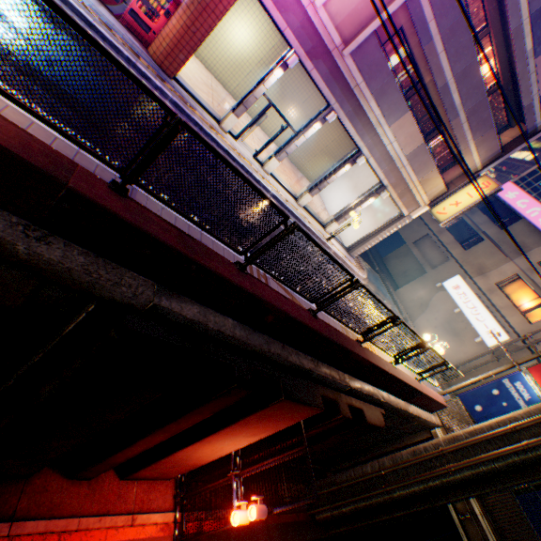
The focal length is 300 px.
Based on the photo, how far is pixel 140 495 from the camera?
8.73 meters

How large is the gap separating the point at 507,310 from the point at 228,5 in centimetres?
2479

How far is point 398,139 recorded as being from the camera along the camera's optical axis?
1464 cm

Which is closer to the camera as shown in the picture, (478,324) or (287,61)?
(287,61)

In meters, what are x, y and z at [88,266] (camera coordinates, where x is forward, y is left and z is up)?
(3.97, 2.36, 0.06)

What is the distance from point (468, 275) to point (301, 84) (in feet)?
64.0

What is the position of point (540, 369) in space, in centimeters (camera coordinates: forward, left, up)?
(1936, -1771, -650)

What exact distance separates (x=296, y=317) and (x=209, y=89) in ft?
48.8

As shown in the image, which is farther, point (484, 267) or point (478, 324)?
point (484, 267)

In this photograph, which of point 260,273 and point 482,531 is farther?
point 482,531

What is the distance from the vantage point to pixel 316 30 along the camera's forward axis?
11.2 m

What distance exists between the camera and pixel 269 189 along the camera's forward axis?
1389 cm

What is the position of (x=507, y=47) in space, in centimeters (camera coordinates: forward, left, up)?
(1350, -1101, 1035)

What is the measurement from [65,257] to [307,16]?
40.1ft

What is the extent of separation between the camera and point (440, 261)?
2658 cm

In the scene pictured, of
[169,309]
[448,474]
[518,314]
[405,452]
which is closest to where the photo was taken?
[169,309]

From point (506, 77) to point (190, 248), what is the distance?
18849mm

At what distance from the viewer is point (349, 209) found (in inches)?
704

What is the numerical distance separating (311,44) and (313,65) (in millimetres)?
698

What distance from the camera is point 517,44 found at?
1233 centimetres

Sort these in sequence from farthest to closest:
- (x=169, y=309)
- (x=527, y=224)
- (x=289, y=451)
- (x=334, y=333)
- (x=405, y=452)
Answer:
1. (x=527, y=224)
2. (x=405, y=452)
3. (x=289, y=451)
4. (x=334, y=333)
5. (x=169, y=309)

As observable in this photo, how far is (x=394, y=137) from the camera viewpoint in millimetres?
14535

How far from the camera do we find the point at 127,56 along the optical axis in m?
9.65
